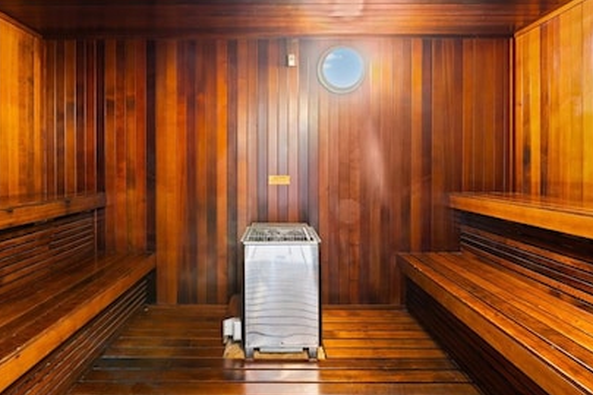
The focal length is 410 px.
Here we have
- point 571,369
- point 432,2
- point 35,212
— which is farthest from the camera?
point 432,2

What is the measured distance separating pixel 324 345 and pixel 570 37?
2.79 m

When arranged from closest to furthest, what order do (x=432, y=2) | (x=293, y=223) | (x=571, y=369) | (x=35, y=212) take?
1. (x=571, y=369)
2. (x=35, y=212)
3. (x=432, y=2)
4. (x=293, y=223)

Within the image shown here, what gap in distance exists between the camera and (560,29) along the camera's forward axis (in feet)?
10.0

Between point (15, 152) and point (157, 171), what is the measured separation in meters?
1.09

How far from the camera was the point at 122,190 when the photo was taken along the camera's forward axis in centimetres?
354

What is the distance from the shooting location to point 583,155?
2949mm

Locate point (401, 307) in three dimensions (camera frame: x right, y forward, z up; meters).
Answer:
(0.91, 3.75, -0.96)

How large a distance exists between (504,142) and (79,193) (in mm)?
3742

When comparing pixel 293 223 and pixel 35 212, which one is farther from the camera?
pixel 293 223

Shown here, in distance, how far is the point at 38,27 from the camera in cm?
310

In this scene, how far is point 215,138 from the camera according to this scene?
11.6 feet

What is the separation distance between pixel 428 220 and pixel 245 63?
213 centimetres

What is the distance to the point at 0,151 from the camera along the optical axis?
286 cm

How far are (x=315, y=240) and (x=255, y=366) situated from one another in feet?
2.91

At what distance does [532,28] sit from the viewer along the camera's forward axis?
335 centimetres

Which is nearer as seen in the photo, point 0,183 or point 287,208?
point 0,183

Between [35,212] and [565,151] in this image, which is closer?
[35,212]

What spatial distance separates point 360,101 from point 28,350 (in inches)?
116

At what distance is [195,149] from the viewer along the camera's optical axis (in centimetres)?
354

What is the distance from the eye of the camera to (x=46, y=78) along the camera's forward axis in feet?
11.1

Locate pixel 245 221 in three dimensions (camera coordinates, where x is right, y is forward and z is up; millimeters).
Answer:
(-467, 3617, -203)

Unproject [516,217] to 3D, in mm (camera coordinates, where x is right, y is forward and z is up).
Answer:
(1301, 2552, -107)
